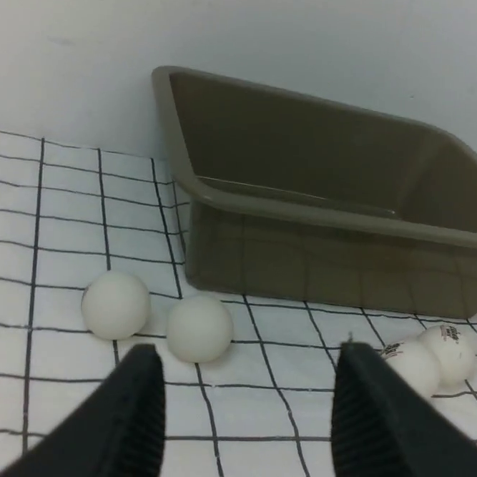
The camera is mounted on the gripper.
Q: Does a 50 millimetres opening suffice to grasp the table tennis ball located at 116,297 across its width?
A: yes
